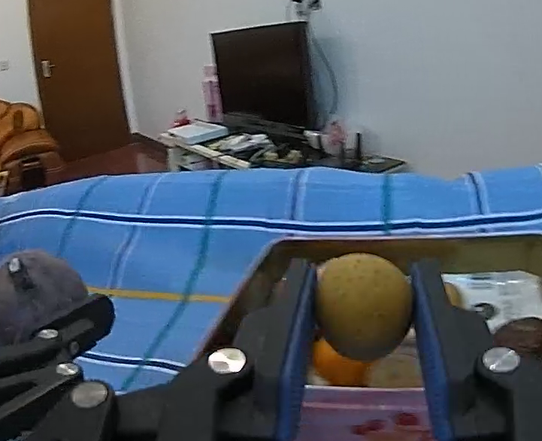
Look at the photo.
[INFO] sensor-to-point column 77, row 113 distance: 4.26 metres
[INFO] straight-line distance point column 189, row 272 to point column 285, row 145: 1.56 metres
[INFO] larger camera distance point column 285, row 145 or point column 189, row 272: point column 285, row 145
